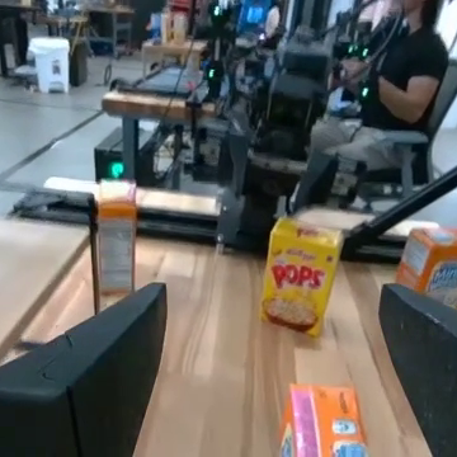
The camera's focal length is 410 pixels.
### Determine whether the orange box at (443, 249) is within 20 centimetres of the end-effector fingertips. (Y/N)
N

